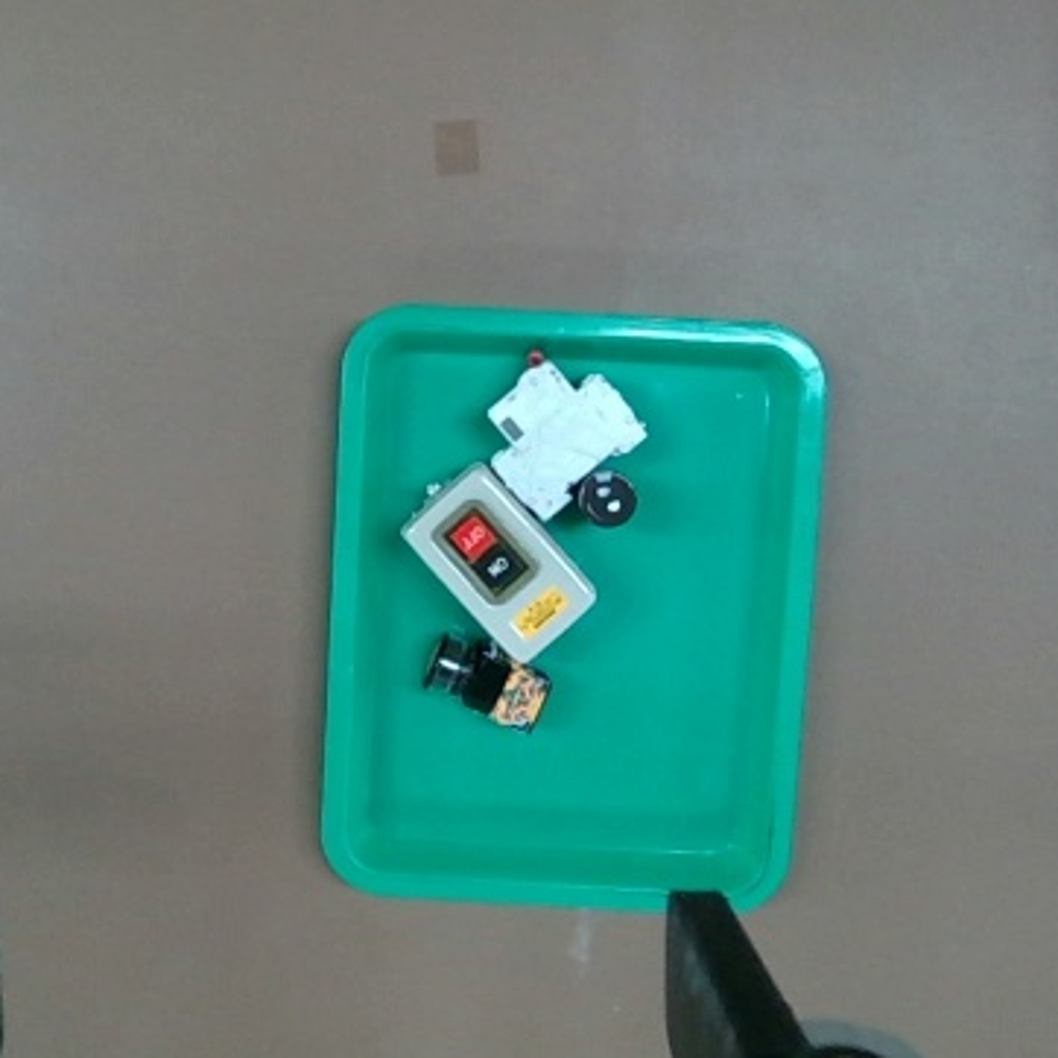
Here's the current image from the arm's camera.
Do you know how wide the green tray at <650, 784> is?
25.9 cm
